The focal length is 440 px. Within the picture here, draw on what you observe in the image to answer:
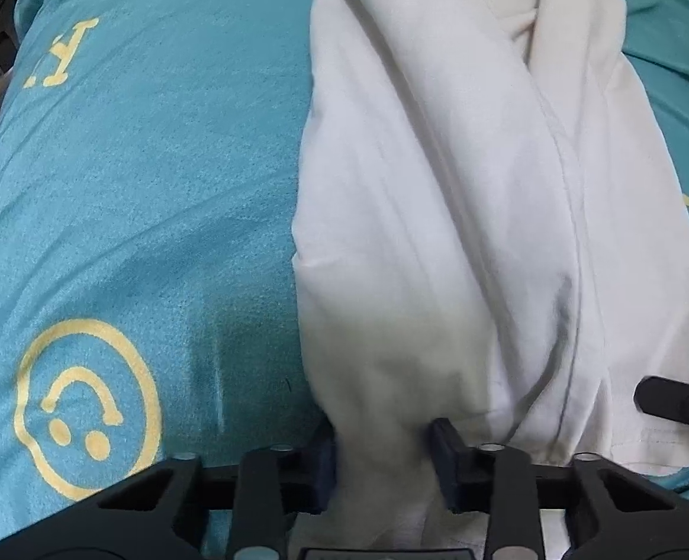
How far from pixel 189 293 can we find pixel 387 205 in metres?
0.088

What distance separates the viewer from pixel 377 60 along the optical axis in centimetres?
18.3

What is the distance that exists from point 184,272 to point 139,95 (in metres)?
0.098

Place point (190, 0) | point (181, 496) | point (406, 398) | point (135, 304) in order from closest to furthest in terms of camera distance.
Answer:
point (181, 496) < point (406, 398) < point (135, 304) < point (190, 0)

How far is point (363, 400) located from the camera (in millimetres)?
151

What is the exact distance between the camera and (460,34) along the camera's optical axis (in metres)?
0.162

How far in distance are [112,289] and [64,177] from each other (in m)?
0.065

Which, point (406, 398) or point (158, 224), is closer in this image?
point (406, 398)

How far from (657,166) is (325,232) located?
209 millimetres

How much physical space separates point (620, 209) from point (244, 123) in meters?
0.200

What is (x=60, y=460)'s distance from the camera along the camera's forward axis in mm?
154

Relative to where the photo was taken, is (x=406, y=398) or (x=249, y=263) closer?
(x=406, y=398)

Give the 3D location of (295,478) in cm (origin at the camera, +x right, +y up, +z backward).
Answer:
(-1.2, -4.4, -9.1)

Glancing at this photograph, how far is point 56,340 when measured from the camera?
164 mm

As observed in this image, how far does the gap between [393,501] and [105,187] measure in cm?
18.2

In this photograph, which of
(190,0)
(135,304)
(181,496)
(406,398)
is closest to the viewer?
(181,496)

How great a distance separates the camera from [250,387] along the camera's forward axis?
0.571 ft

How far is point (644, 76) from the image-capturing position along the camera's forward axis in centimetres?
25.8

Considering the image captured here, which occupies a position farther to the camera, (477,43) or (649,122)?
(649,122)

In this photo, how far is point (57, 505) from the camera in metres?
0.149

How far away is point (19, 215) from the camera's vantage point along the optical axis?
17.3 cm

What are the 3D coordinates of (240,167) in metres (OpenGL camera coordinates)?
(-0.047, 0.051, -0.190)

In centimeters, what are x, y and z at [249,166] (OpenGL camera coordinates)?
(-4.3, 5.1, -19.1)
